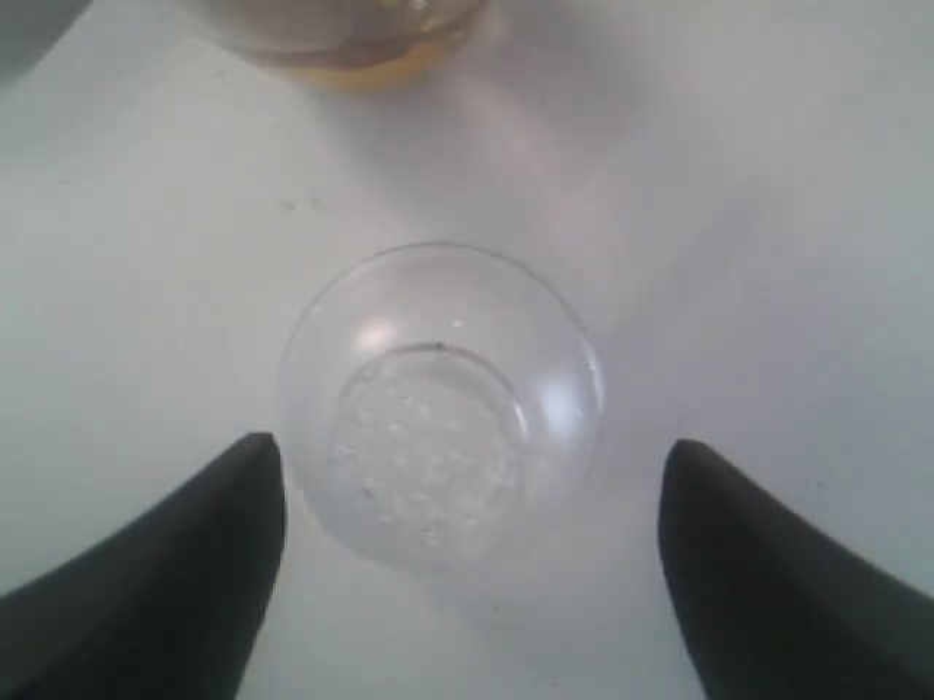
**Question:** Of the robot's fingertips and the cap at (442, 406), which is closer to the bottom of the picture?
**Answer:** the robot's fingertips

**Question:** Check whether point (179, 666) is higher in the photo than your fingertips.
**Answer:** no

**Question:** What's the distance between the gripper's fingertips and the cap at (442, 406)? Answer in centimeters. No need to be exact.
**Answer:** 9

